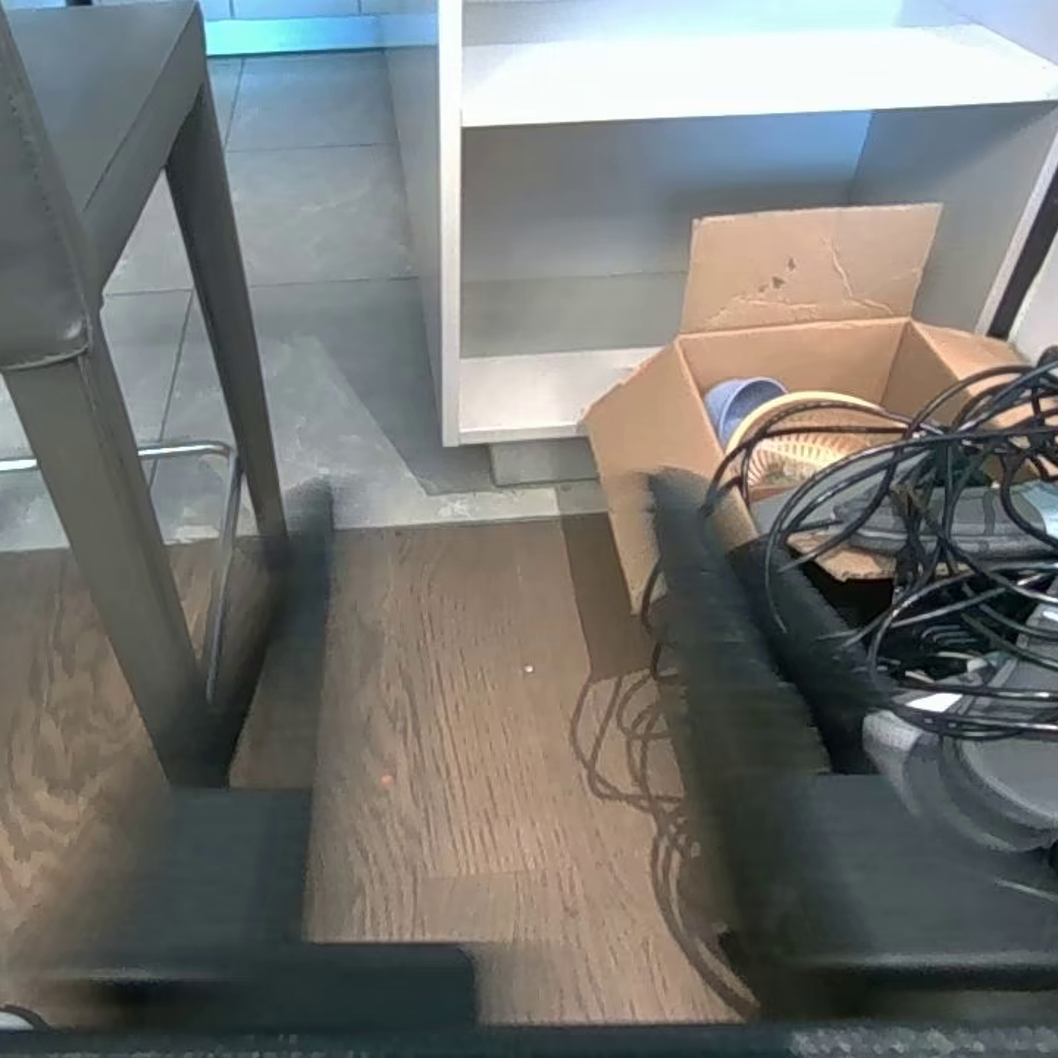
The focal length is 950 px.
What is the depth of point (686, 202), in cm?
120.2
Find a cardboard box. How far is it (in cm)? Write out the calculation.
Pixel: (807, 274)
Edges: (594, 454), (929, 245)
Size in pixels = sqrt((929 - 594)^2 + (454 - 245)^2) = 395 px
Actual size ≈ 37.3 cm
Depth = focal length * actual size / size in pixels = 950 * 37.3 / 395 = 89.7 cm
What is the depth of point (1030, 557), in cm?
57.1
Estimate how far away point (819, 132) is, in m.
1.146
